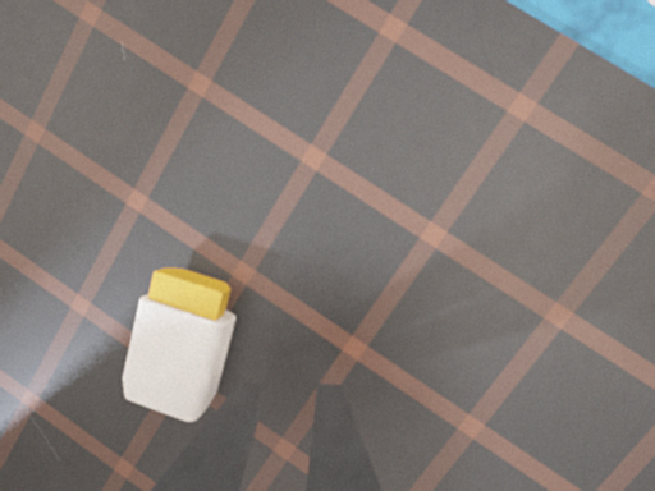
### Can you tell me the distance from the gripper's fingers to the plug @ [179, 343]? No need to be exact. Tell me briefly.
The separation between the fingertips and the plug @ [179, 343] measures 4cm.

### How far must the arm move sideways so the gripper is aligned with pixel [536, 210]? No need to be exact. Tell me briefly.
Lining my fingers up with pixel [536, 210] takes a sideways move of 7cm right.

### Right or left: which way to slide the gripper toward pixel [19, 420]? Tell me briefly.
Relative to my fingers, pixel [19, 420] is on my left.

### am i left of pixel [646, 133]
Yes

